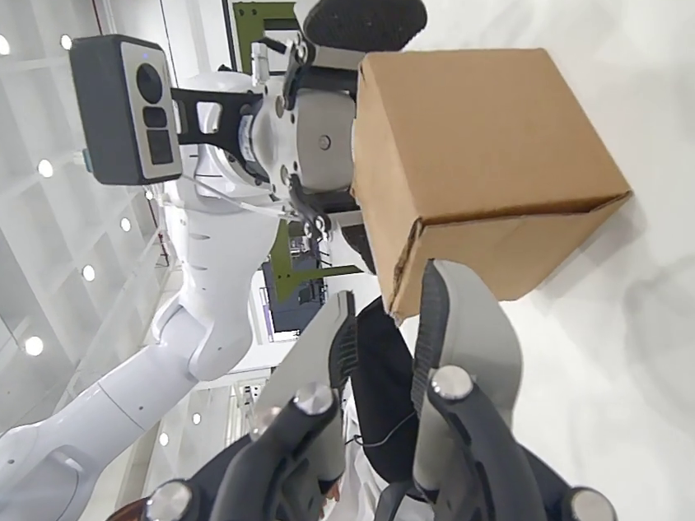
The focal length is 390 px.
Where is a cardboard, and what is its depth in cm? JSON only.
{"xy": [481, 164], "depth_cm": 13.5}
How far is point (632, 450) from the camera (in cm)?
15.3
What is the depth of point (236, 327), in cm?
48.9
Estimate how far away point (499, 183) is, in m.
0.132
